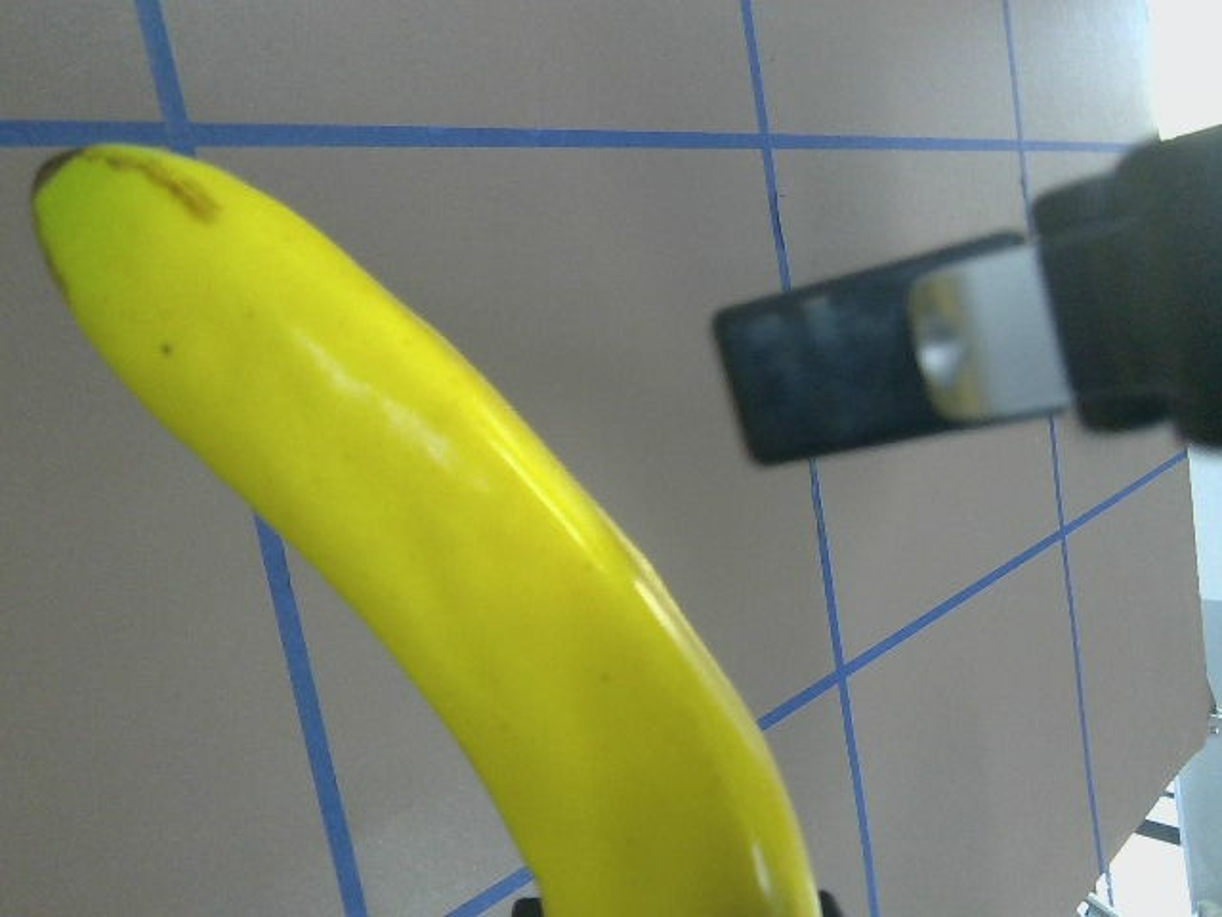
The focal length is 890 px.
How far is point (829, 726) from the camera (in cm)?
67.2
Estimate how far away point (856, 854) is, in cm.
69.4
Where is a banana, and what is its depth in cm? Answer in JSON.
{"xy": [625, 765], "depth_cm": 11.5}
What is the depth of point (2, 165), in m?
0.337
